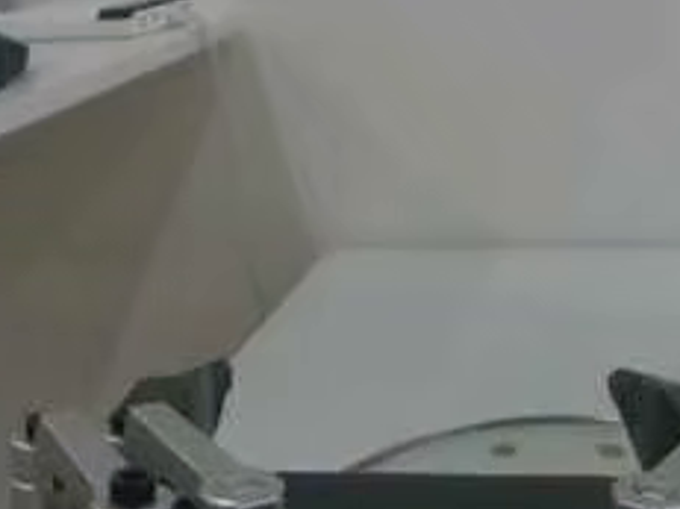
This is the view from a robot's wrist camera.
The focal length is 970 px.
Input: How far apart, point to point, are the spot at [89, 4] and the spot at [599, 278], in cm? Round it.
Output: 48
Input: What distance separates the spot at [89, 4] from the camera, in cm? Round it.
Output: 82
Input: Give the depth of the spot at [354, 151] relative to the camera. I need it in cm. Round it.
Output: 81
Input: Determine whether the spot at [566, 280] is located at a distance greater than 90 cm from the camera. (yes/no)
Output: No.
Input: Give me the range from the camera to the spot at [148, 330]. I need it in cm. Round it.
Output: 95
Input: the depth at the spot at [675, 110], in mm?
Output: 716
